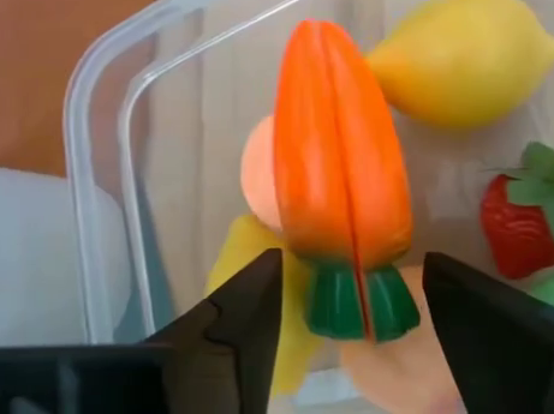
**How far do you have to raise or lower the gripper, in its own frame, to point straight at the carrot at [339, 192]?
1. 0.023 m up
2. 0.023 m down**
1

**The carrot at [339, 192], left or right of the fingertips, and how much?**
0.004 m to the left

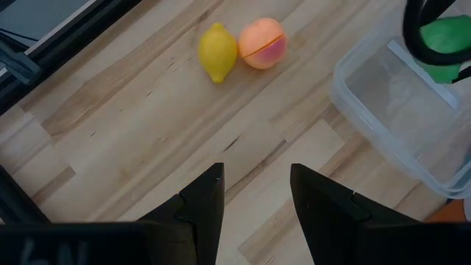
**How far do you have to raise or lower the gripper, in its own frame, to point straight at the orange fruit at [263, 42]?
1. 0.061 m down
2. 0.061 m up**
2

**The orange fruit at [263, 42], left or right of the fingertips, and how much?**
0.016 m to the right

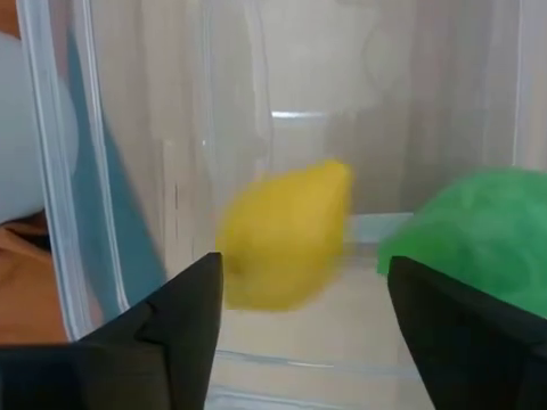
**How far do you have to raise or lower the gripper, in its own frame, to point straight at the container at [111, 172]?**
0.009 m up

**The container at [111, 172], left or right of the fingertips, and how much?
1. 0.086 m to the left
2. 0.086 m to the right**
1

